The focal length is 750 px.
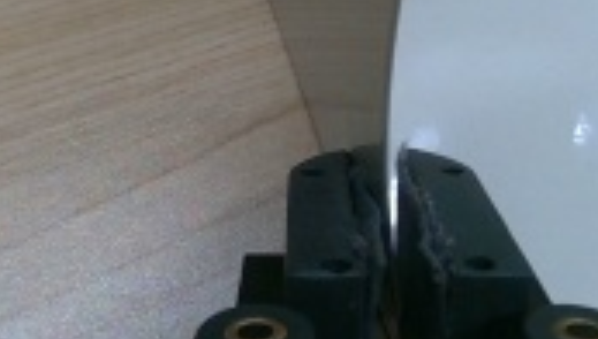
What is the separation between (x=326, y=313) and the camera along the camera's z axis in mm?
75

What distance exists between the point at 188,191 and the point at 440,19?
0.06 m

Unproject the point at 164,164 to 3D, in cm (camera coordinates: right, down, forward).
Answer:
(-2.2, -0.1, 12.0)

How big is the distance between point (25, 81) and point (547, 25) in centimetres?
9.4

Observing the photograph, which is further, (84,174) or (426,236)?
(84,174)

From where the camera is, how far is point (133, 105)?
12.6cm

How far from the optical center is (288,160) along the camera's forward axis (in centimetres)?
12.4

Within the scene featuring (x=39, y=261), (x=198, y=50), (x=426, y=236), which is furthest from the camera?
(x=198, y=50)

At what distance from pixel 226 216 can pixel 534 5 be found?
0.240 feet

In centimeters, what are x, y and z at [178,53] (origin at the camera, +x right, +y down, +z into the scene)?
(-2.1, -2.0, 13.2)

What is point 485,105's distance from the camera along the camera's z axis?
0.404 ft

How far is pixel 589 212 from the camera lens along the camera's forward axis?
109 mm

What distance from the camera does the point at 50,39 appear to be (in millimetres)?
131

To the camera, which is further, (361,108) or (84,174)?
(84,174)

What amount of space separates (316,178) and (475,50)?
53 mm

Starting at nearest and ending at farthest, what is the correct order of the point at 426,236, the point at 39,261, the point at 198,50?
the point at 426,236
the point at 39,261
the point at 198,50

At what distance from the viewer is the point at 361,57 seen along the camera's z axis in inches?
3.60

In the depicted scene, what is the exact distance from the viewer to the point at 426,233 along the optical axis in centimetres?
8.3

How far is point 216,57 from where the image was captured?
0.13m

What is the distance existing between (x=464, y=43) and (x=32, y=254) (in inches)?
3.16

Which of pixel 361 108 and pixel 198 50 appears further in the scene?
pixel 198 50

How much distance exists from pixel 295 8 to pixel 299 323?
0.07 meters

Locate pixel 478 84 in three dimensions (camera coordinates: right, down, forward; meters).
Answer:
(0.030, -0.014, 0.127)
